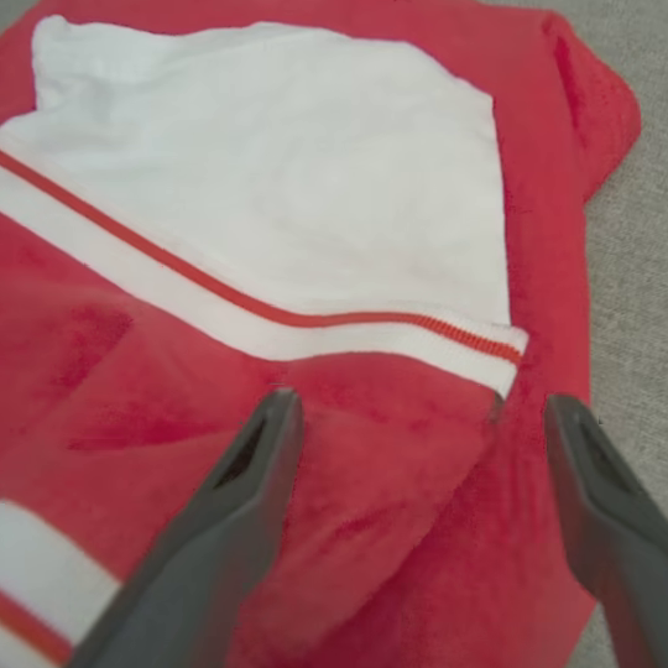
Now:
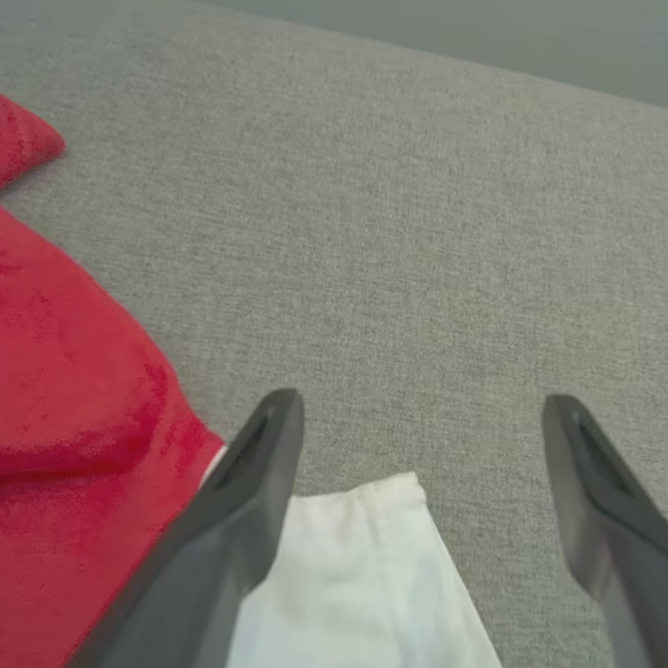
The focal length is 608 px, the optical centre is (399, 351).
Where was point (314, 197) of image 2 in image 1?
out of view
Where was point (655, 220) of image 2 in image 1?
out of view
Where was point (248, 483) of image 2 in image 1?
on the gripper
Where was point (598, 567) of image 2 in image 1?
on the gripper
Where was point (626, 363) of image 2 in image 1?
out of view
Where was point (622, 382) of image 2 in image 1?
out of view
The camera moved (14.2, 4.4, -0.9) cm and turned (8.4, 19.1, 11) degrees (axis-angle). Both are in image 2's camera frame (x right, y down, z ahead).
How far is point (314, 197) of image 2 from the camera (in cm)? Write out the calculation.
In image 1: out of view, so can't triangulate
Depth by eye ≈ 23.7 cm
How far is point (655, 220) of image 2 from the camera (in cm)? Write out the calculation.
In image 1: out of view, so can't triangulate
Depth by eye ≈ 28.0 cm
